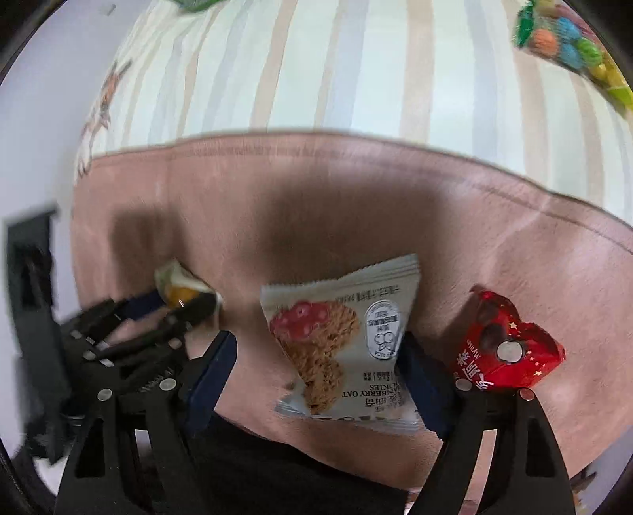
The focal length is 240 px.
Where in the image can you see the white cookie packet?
(348,340)

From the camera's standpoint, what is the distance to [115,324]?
16.9 cm

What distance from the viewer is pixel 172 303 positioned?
0.181m

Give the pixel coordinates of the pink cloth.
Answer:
[316,197]

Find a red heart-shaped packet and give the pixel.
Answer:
[510,349]
